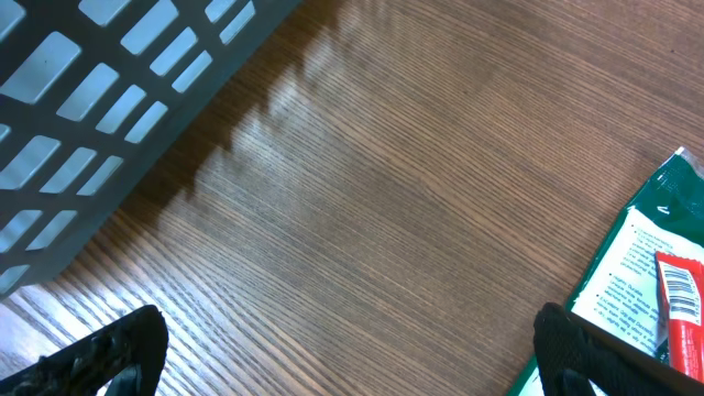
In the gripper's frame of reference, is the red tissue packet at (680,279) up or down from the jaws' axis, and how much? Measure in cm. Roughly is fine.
5 centimeters down
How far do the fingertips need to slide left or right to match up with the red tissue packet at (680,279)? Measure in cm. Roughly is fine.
18 centimeters to the right
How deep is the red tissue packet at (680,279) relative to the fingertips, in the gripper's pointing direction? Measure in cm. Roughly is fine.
9 centimeters
